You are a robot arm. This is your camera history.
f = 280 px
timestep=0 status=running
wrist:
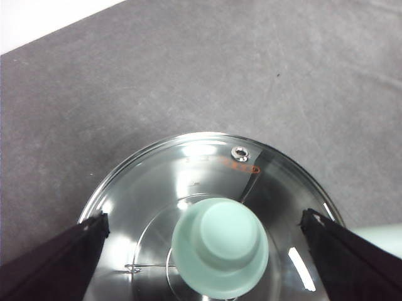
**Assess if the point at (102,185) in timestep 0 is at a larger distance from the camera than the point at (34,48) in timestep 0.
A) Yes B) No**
B)

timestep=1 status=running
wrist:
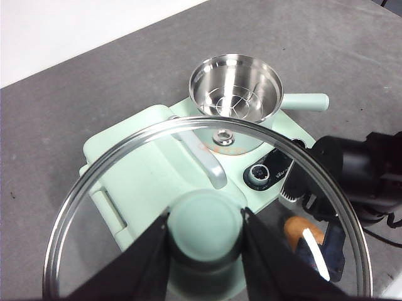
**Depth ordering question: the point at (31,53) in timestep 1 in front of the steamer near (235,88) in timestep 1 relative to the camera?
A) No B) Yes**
A)

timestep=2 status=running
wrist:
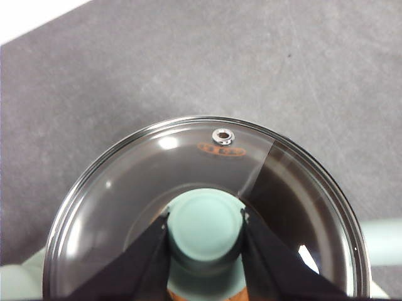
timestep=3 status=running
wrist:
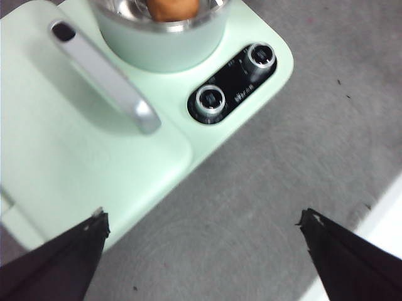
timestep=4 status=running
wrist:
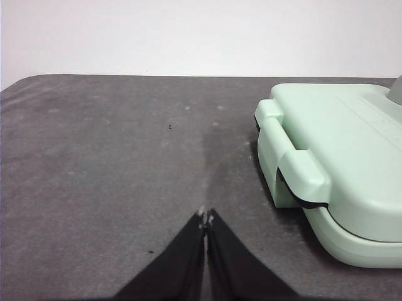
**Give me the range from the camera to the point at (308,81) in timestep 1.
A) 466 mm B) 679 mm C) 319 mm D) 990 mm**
B)

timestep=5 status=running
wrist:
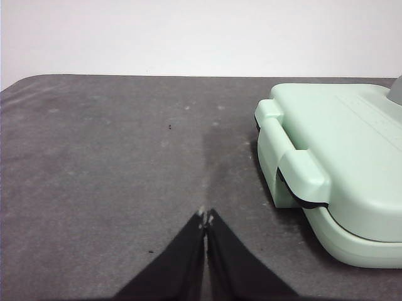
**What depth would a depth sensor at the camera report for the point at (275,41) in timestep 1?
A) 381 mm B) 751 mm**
B)

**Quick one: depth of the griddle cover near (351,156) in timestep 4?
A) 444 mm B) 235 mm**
B)

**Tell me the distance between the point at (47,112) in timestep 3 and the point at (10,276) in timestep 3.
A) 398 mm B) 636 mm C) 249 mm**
C)

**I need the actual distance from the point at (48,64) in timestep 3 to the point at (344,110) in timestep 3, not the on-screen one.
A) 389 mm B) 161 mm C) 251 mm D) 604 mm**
A)

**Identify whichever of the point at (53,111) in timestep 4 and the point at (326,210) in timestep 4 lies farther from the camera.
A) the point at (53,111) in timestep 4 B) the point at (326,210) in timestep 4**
A)

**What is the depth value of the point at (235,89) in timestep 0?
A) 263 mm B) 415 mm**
B)

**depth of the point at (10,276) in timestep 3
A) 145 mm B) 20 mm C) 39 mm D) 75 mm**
D)

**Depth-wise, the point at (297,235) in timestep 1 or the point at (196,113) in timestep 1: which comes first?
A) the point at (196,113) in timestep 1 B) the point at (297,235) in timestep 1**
B)

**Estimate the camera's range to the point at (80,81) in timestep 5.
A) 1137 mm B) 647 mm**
B)

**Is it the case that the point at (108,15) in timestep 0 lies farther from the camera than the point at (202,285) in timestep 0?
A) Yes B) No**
A)

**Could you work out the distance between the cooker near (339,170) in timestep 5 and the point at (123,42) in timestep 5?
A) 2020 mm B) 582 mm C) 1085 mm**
B)

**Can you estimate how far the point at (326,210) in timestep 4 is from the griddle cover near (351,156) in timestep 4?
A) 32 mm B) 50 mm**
B)

